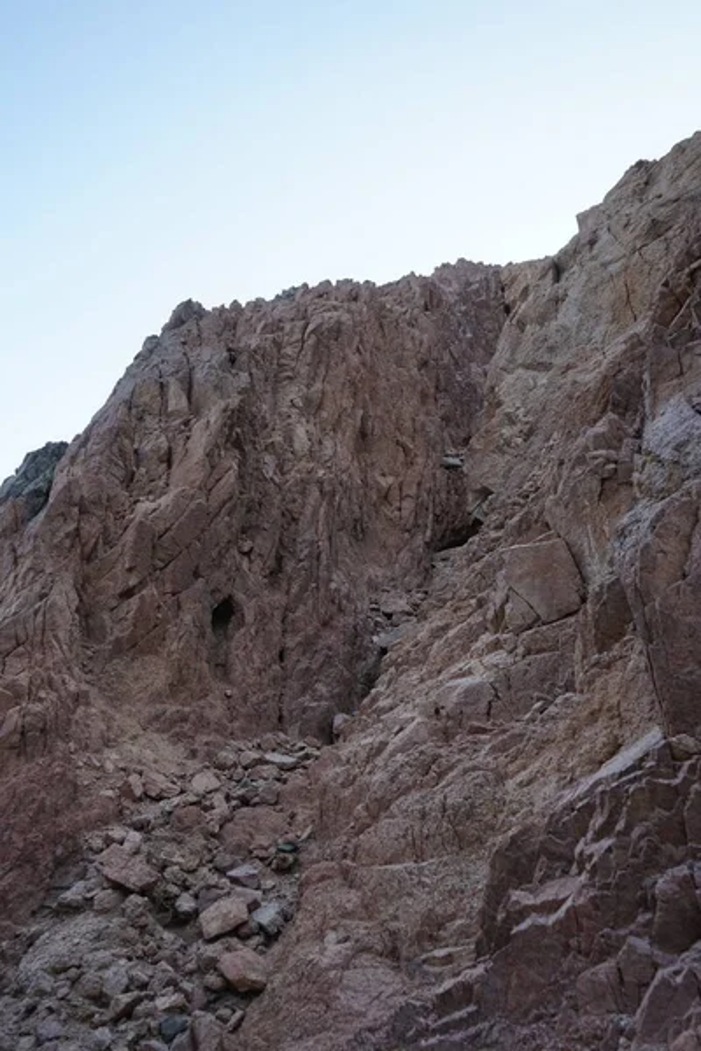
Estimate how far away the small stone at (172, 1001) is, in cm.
986.7
